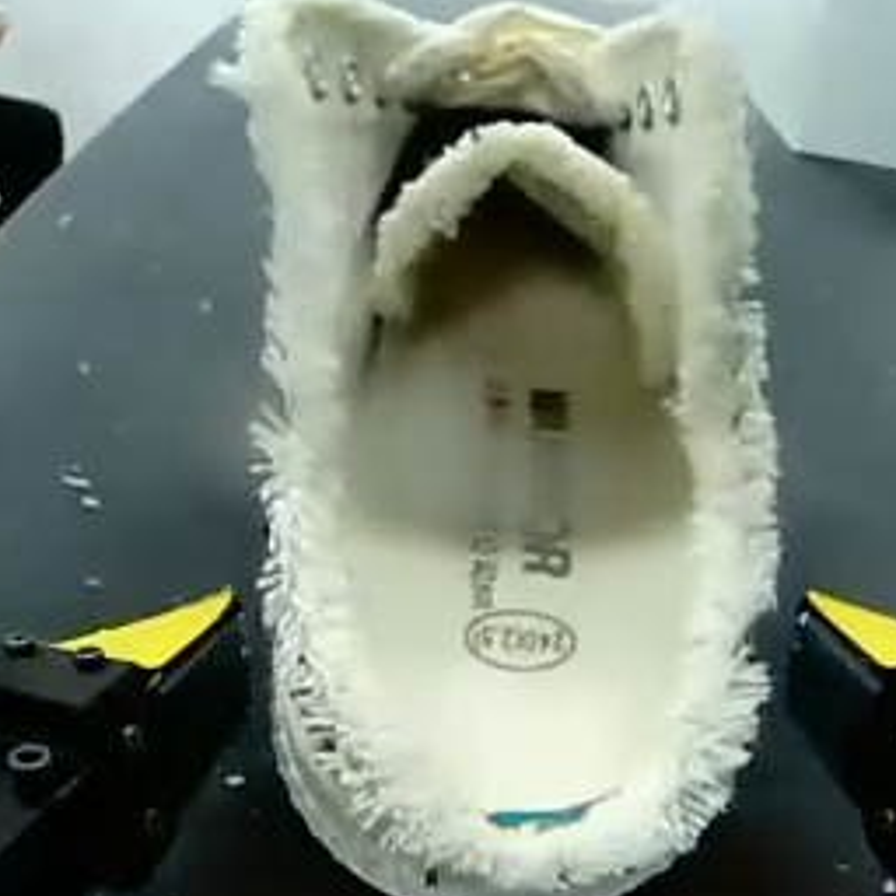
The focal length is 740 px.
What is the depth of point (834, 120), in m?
0.353
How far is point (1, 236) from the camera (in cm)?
24.1
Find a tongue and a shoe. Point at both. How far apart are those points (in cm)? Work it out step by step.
Tongue: at (537, 159), depth ≈ 12.3 cm
Shoe: at (512, 439), depth ≈ 13.9 cm
Difference across the image ≈ 4.9 cm
Depth difference = 13.9 - 12.3 = 1.6 cm
Total distance = √(difference across the image² + depth difference²) = √(4.9² + 1.6²) = 5.2 cm
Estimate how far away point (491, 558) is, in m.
0.118
